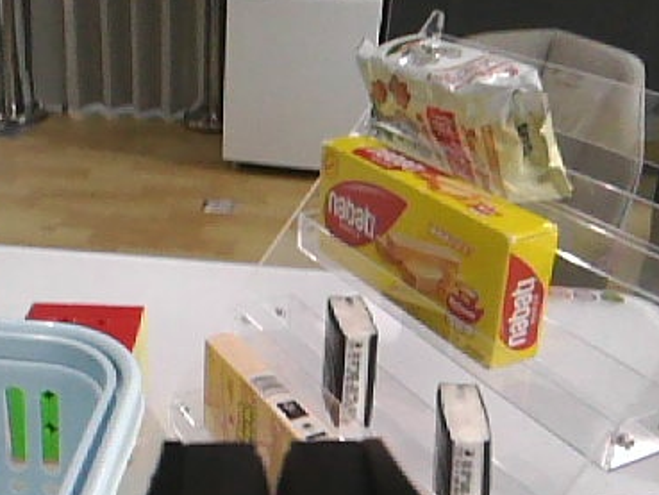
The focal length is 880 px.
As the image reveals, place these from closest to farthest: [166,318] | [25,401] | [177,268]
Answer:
[25,401] → [166,318] → [177,268]

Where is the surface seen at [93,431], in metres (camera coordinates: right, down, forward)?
(-0.105, 0.082, 0.383)

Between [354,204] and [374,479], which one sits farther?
[354,204]

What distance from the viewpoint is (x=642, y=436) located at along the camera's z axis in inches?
18.41

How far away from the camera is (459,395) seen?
1.624 ft

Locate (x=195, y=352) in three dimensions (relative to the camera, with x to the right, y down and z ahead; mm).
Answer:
(-122, 96, 792)

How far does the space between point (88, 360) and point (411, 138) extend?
0.918 feet

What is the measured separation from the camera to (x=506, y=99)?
525 millimetres

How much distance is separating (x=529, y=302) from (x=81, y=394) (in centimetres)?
25.9

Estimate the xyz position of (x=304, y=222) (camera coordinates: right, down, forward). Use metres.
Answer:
(-0.019, -0.019, 0.671)

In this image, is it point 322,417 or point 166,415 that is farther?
point 166,415

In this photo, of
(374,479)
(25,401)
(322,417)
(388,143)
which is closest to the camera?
(374,479)

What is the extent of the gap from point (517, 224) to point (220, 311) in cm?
42.4

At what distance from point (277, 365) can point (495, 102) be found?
0.778 feet

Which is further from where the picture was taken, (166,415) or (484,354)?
(166,415)

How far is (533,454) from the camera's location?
696mm

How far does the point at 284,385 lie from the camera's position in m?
0.603

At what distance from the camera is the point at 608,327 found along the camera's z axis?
2.950 ft

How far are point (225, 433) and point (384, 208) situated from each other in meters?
0.209

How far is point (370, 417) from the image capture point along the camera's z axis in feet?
1.909

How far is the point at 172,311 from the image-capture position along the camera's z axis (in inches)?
33.82

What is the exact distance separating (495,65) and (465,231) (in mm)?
106

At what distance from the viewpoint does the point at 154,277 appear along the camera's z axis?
3.040 feet
